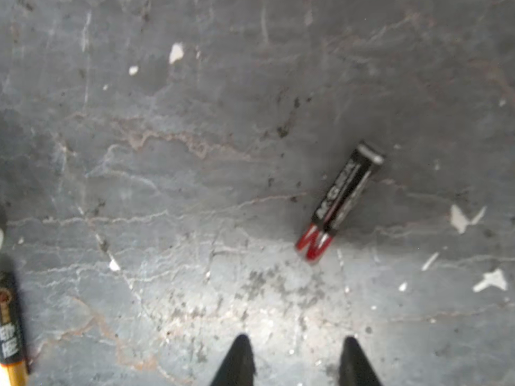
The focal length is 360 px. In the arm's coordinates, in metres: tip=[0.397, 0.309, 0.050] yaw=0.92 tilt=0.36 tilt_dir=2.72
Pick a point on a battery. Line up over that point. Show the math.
Battery: at (366, 160)
Going straight down, the gripper lands at: (302, 283)
Offset right in the picture ~ 0.022 m
Offset up in the picture ~ 0.044 m
Picture right, in the arm's axes = (cos(yaw), sin(yaw)) = (cos(0.92), sin(0.92)) = (0.606, 0.796)
Picture up, in the arm's axes = (-sin(yaw), cos(yaw)) = (-0.796, 0.606)
Move = offset right * picture right + offset up * picture up = 0.022 * (0.606, 0.796) + 0.044 * (-0.796, 0.606) = (-0.022, 0.044) m
New position = tip + move = (0.397, 0.309) + (-0.022, 0.044) = (0.375, 0.353) m
Length of the move = sqrt((-0.022)**2 + 0.044**2) = 0.049 m
Lined up before moving (within 0.02 m)? 0.049 >= 0.02, so no
